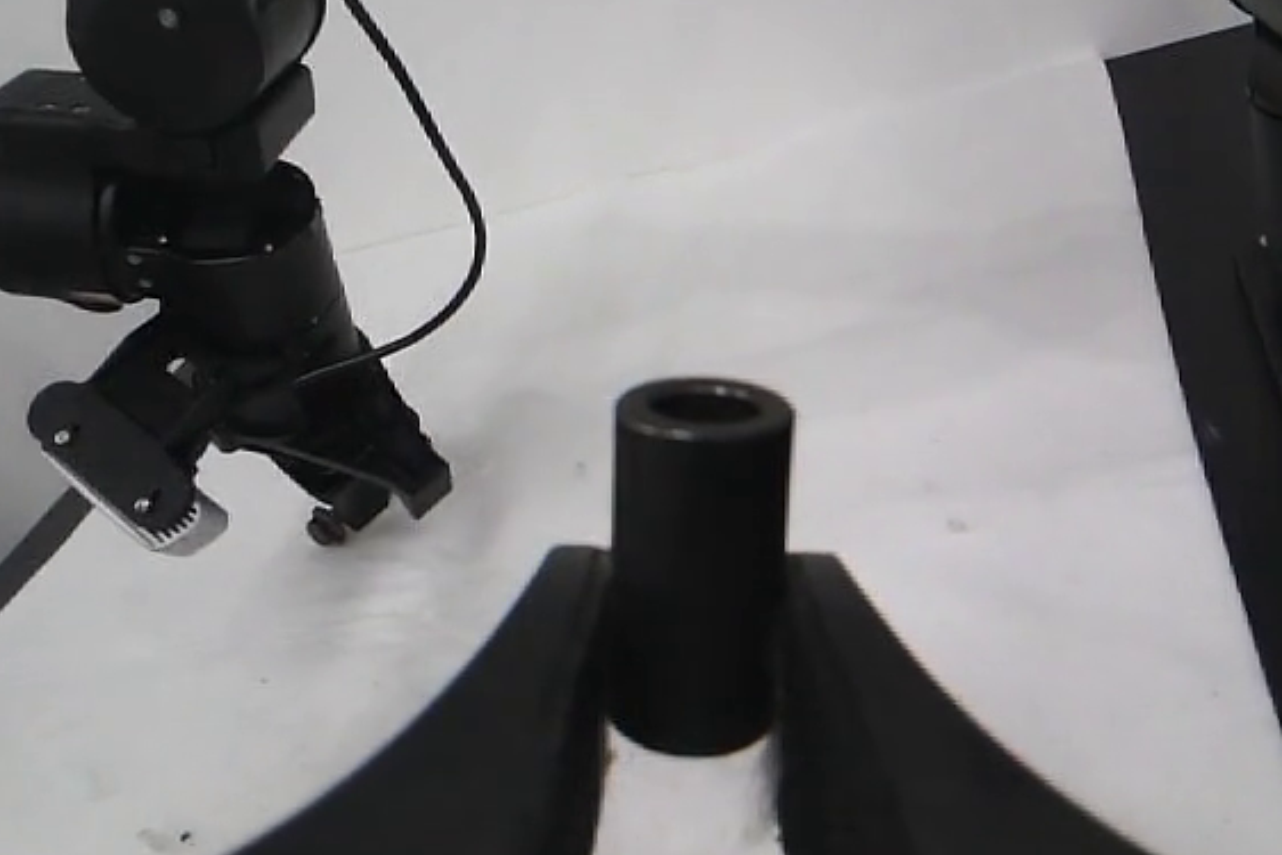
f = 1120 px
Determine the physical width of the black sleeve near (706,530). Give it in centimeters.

1.8 centimeters wide.

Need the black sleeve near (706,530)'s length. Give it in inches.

I'd say 1.4 inches.

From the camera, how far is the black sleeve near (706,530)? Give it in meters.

It's about 0.103 meters away.

